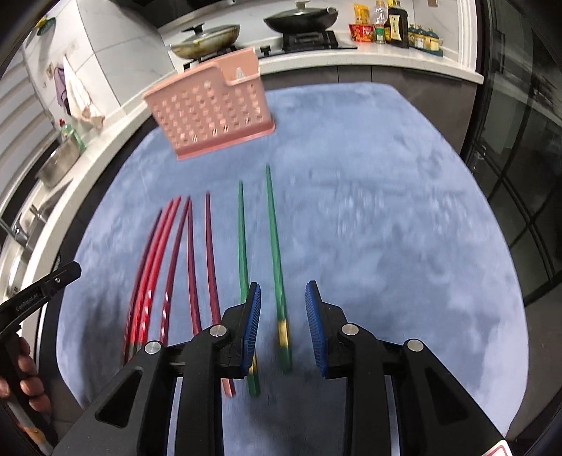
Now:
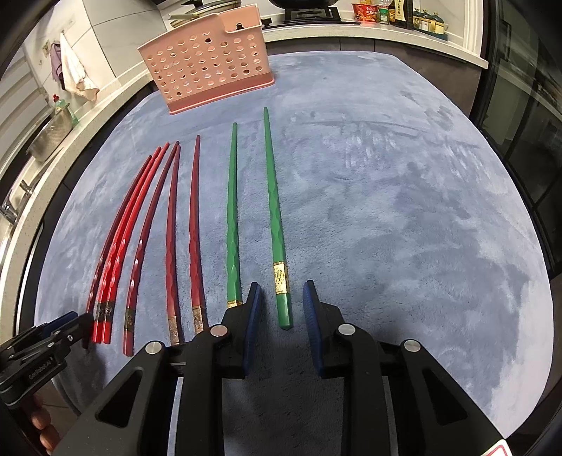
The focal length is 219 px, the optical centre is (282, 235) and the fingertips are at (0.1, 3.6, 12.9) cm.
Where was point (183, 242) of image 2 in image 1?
[204, 299]
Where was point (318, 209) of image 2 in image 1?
[312, 275]
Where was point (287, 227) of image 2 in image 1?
[288, 291]
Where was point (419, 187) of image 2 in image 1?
[401, 249]
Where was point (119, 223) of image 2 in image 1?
[143, 274]
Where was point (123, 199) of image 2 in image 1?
[143, 251]
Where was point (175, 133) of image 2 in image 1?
[185, 184]
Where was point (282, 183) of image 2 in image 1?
[283, 251]
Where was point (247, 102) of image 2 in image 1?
[250, 155]
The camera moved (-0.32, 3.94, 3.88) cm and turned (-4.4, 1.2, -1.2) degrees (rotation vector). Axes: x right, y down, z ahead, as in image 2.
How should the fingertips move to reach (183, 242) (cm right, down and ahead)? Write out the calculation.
Same point in image 1: (204, 299)
Lens distortion: too large to triangulate
Depth ≈ 15.8 cm
Right of the camera ≈ -7.7 cm
Down from the camera ≈ 0.5 cm
Offset = (right, down, depth) - fingertips = (-7.7, 0.5, 15.8) - (0.1, 3.6, 12.9) = (-7.8, -3.1, 2.9) cm
Would closing now pinch that exact spot? no
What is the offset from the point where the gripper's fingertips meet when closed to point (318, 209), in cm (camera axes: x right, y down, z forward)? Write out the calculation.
Same point in image 1: (312, 275)
Lens distortion: small
Without the rotation = (312, 275) rotated by (4.4, -1.2, 1.2) degrees = (306, 258)
Disparity in y = 258 - 209 = 49 px
Pixels from centre = 258 - 235 = 23 px
Depth = (focal length · move down - pixels from centre · move ahead) / disparity = (219 · 3.94 - 23 · 3.88) / 49 = (862.86 - 89.24) / 49 = 773.62 / 49 = 15.8 cm
Right of the camera = (x - centre x) · depth / focal length = (318 - 282) · 15.8 / 219 = 2.6 cm
Down from the camera = (y - centre y) · depth / focal length = (209 - 235) · 15.8 / 219 = -1.9 cm
Offset = (right, down, depth) - fingertips = (2.6, -1.9, 15.8) - (0.1, 3.6, 12.9) = (2.5, -5.5, 2.9) cm
Would closing now pinch that exact spot? no
